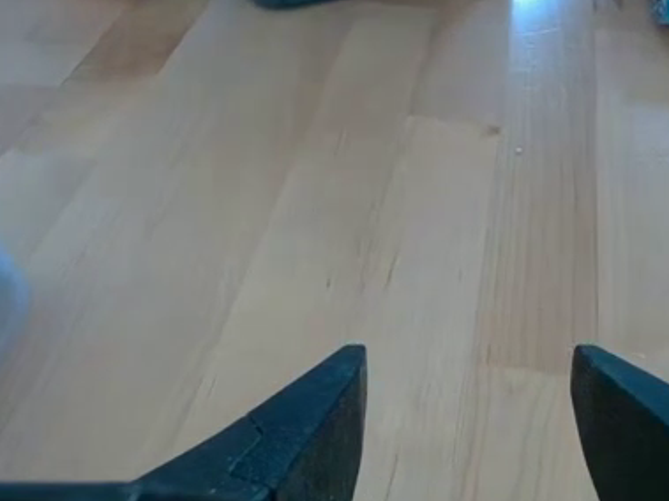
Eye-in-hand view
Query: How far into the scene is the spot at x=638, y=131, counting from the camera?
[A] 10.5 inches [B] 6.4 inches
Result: A
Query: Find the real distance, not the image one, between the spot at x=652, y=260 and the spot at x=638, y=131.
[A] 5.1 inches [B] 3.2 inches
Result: B
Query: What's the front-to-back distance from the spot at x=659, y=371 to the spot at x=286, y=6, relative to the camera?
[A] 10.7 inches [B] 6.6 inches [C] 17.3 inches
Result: B
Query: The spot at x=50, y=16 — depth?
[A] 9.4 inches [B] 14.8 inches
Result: B
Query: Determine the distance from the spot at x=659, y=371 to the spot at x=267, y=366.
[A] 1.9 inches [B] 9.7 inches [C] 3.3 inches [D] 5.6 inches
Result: D
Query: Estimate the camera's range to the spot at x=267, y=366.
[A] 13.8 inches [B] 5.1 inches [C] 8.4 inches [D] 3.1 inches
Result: C
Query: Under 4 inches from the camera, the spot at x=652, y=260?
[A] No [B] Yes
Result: A
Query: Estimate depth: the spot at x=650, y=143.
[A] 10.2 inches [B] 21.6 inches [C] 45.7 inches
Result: A
